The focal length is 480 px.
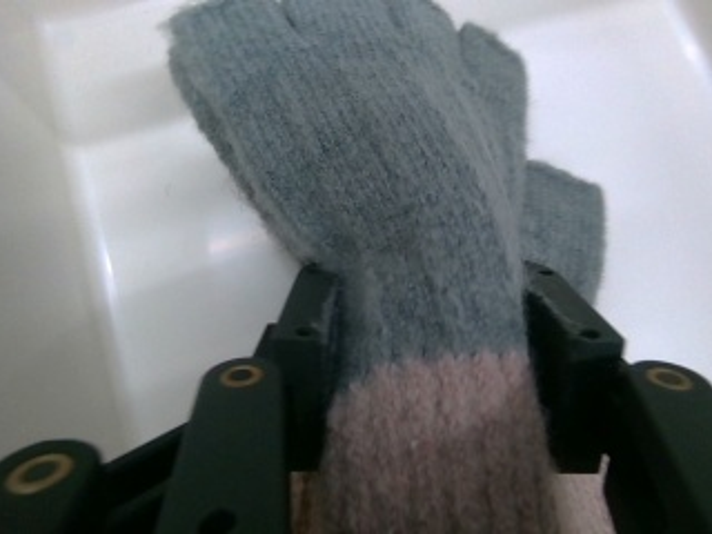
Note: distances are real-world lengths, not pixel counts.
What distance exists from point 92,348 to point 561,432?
0.131m

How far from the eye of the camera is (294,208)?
3.56 inches

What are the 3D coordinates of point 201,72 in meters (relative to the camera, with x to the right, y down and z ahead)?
(-0.029, -0.036, 0.091)

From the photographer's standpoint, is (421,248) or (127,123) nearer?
(421,248)

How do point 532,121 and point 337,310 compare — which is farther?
point 532,121

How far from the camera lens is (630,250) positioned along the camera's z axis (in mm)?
145

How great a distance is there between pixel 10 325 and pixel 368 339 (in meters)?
0.117

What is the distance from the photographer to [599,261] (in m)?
0.122

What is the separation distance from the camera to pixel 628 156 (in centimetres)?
15.0

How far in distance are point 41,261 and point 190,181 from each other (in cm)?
4.9

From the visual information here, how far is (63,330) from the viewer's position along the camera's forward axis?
0.477 ft

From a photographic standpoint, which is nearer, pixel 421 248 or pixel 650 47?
pixel 421 248

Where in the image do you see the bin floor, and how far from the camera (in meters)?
(690, 234), 0.145 meters

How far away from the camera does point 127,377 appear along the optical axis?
145 millimetres

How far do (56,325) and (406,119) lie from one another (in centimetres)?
12.1

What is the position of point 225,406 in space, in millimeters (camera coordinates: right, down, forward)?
(-17, 18, 65)

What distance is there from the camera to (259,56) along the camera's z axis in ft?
0.300

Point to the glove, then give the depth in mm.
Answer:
(379, 145), 85 mm

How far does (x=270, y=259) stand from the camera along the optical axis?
0.148 metres
